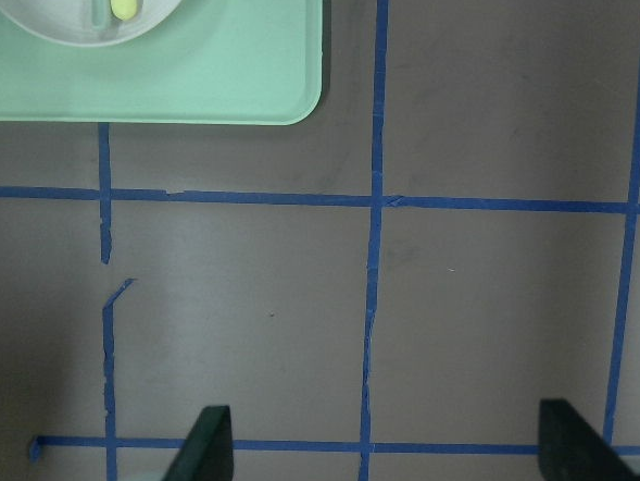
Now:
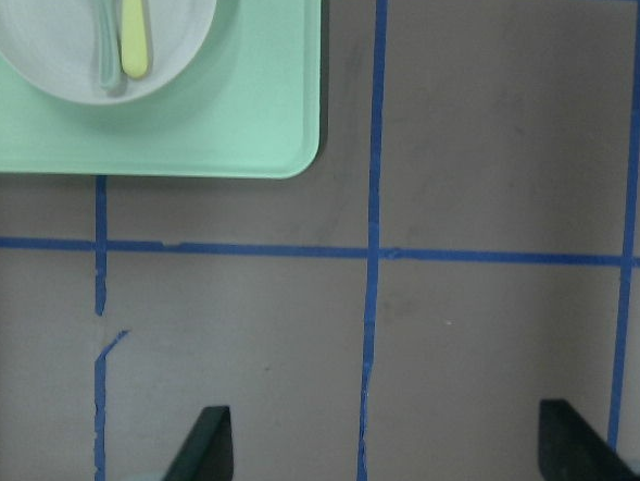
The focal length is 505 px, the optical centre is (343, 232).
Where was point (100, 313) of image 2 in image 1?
[106, 262]
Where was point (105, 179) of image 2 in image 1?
[108, 126]
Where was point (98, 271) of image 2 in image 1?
[103, 220]
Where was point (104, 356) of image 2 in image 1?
[111, 303]
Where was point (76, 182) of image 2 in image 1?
[78, 130]
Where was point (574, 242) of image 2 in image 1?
[579, 189]
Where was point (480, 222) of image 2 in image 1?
[484, 169]
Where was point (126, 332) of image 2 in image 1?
[132, 280]
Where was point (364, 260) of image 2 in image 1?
[367, 208]
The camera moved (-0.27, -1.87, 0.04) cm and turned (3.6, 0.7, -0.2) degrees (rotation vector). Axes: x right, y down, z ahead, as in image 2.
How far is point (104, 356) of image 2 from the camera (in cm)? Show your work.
Same point in image 1: (111, 303)
Lens distortion: small
Without the rotation = (111, 303) rotated by (-3.6, -0.7, 0.2) degrees = (101, 335)
Parallax in y = 335 - 356 = -21 px
Pixels from centre = 335 - 232 = 103 px
Depth = (focal length × move down - pixels from centre × move ahead) / parallax = (505 × (-1.87) - 103 × 0.04) / (-21) = (-944.35 - 4.12) / (-21) = -948.47 / (-21) = 45.2 cm
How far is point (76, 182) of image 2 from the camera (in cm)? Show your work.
Same point in image 1: (78, 130)
Lens distortion: small
Without the rotation = (78, 130) rotated by (-3.6, -0.7, 0.2) degrees = (73, 161)
Parallax in y = 161 - 182 = -21 px
Pixels from centre = 161 - 232 = -71 px
Depth = (focal length × move down - pixels from centre × move ahead) / parallax = (505 × (-1.87) - (-71) × 0.04) / (-21) = (-944.35 - (-2.84)) / (-21) = -941.51 / (-21) = 44.8 cm
